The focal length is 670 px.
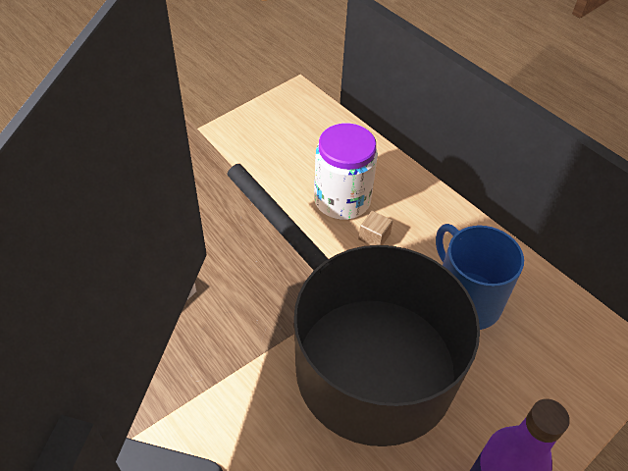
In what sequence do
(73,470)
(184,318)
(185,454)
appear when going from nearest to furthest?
(73,470) → (185,454) → (184,318)

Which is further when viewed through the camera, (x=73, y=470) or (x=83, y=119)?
(x=73, y=470)

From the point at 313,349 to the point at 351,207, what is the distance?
0.710ft

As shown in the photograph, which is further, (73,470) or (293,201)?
(293,201)

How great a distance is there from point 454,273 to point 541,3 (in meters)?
1.96

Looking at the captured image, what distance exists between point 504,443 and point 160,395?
39.7cm

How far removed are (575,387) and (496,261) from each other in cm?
17.8

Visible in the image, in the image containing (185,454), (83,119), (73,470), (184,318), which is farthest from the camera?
(184,318)

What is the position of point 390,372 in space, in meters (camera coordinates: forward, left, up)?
(0.803, -0.091, -0.164)

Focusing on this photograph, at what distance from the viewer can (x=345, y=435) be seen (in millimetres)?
746

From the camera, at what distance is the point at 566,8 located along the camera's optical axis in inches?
94.20

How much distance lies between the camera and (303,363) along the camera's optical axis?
706 millimetres

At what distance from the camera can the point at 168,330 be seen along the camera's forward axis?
67.1 cm

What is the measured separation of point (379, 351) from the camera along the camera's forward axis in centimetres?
82.0

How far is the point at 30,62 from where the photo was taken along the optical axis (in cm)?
211.5

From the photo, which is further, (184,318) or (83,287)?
(184,318)

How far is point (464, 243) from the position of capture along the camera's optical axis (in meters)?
0.84

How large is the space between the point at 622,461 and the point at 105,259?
1264mm

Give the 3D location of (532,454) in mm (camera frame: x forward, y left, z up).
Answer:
(559, -182, -183)

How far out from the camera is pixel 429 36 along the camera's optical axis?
1056 millimetres

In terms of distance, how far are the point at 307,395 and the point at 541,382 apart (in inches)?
11.26

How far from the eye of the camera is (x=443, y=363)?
2.665ft

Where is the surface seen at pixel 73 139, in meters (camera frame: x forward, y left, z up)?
(0.410, 0.148, 0.059)
